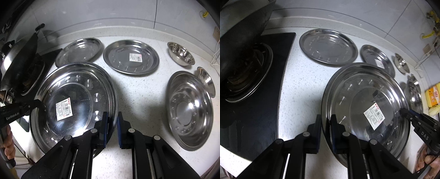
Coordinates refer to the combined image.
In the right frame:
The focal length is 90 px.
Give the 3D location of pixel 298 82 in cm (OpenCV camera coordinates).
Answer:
(-7.3, -1.7, 19.9)

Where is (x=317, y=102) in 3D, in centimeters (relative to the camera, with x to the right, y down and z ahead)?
(-2.6, 2.7, 19.1)

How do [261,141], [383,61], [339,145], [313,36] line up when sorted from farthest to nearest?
[383,61] > [313,36] > [261,141] > [339,145]

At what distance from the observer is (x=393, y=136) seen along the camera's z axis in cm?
13.8

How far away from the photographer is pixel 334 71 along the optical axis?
23.6 cm

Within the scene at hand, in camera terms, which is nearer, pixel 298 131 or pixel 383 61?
pixel 298 131

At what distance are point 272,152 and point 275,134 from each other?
11.1 cm

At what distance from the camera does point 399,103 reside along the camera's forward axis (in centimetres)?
17.2

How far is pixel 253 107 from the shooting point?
5.53 inches

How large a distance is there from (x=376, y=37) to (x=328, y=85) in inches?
16.43

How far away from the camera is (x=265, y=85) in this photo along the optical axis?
0.556 ft

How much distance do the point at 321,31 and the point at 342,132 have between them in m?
0.335

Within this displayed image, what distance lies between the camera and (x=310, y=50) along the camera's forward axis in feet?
0.816

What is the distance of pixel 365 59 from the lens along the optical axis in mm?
284

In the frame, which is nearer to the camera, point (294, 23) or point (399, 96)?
point (399, 96)

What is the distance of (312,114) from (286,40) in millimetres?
254

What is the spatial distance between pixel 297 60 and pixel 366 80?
17.9 centimetres

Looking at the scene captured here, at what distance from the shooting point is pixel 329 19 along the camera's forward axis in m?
0.294

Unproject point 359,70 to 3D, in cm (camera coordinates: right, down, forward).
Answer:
(5.9, -3.7, 17.2)

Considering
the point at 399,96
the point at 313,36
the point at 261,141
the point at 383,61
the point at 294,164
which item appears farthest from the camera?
the point at 383,61

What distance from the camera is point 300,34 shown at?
10.95 inches

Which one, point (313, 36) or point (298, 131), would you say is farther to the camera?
point (313, 36)

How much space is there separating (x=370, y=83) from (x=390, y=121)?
3.72 inches
